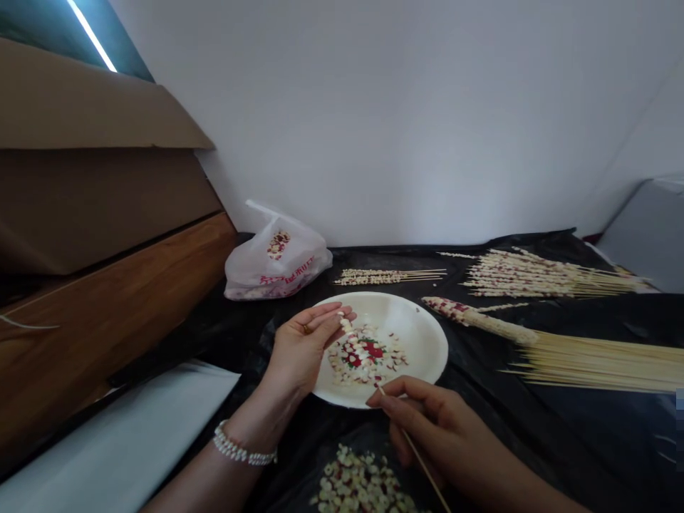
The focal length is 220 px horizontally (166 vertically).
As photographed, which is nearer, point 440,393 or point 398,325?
point 440,393

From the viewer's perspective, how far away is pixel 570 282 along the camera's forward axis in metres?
0.420

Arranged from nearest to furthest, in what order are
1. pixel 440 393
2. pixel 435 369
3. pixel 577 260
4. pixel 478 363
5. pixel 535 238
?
1. pixel 440 393
2. pixel 435 369
3. pixel 478 363
4. pixel 577 260
5. pixel 535 238

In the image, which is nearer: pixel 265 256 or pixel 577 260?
pixel 265 256

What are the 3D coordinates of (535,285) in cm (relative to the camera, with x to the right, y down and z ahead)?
(37.8, 7.6, 43.2)

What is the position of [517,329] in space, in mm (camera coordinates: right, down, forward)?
(254, 140, 318)

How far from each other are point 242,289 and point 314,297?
6.10 inches

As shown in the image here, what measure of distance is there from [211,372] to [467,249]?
66.0 cm

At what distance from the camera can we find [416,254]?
615mm

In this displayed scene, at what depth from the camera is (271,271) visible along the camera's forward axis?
42.4cm

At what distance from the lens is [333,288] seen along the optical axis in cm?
51.7

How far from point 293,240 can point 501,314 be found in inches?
16.07

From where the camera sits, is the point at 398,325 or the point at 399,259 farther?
the point at 399,259

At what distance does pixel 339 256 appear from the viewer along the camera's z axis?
639 millimetres

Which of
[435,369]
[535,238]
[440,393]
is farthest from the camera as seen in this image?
[535,238]

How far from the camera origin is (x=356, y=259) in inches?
24.13

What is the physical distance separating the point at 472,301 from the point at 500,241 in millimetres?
295

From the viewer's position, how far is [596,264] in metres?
0.474

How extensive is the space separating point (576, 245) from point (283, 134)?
0.812m

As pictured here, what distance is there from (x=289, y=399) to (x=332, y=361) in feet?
0.431

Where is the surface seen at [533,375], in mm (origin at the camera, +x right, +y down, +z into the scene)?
(247, 203, 281)

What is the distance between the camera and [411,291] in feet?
1.536

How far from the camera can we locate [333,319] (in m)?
0.279
